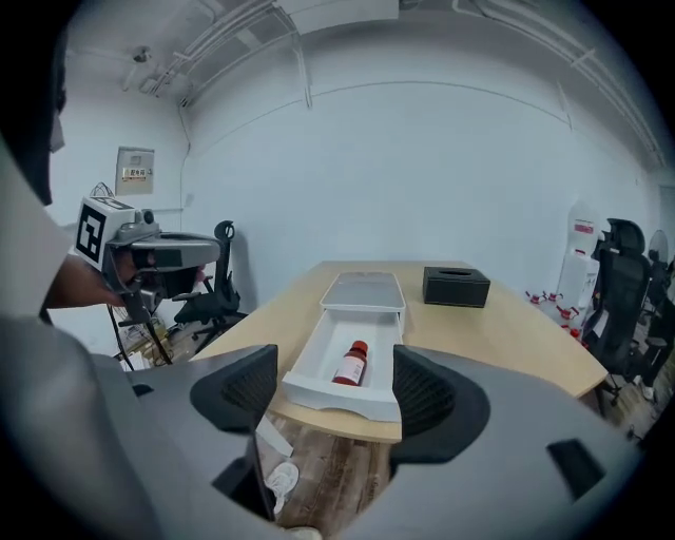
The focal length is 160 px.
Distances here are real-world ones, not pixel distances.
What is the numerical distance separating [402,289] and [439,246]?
0.631 m

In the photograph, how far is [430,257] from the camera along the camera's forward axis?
1.022 m

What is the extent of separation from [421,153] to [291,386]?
1.297 meters

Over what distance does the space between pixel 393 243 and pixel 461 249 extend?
1.622ft

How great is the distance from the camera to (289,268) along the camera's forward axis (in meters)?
1.333

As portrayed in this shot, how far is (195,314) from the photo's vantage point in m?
1.018

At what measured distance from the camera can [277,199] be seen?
3.935ft

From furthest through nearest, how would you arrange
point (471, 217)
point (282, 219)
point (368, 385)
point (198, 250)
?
point (282, 219), point (471, 217), point (368, 385), point (198, 250)

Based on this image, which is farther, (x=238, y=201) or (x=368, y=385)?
(x=238, y=201)

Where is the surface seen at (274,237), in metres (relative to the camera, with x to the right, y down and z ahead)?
(-0.520, -0.245, 1.296)

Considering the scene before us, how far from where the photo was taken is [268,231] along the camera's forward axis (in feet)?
4.258

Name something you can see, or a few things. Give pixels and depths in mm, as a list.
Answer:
- bottle [350,364]: 223 mm

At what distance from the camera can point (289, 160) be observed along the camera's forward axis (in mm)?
1090

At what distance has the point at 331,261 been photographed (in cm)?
119.5

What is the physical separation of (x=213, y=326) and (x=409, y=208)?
199.5 cm

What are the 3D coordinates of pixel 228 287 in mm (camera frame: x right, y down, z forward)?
(-899, 175, 1182)

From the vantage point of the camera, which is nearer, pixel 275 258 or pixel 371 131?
pixel 371 131

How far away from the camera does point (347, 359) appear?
23.6cm
